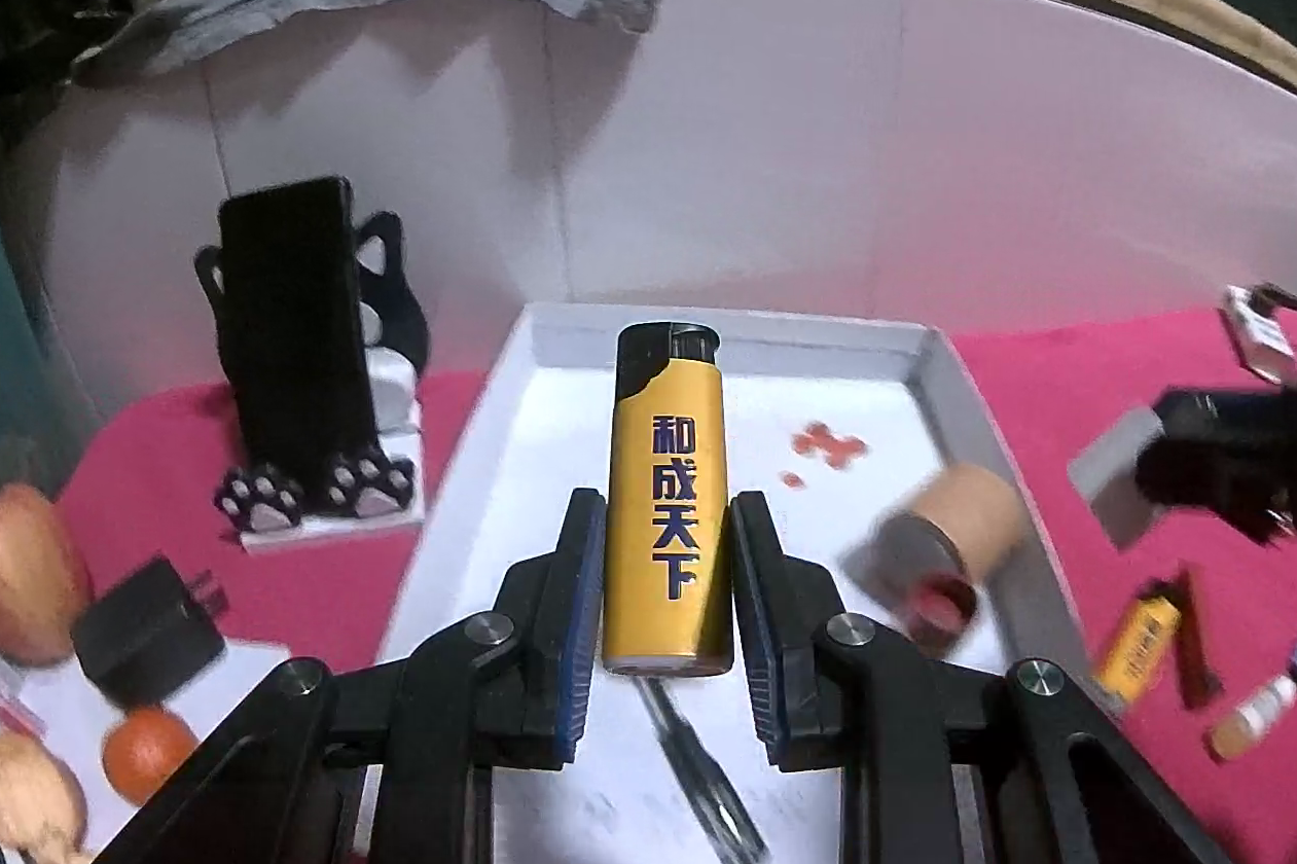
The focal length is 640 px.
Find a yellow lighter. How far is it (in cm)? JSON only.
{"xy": [669, 623], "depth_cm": 10.3}
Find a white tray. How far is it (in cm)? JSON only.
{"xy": [606, 837], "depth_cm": 16.9}
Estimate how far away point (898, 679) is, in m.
0.068
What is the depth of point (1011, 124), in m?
0.347
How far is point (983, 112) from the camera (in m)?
0.341
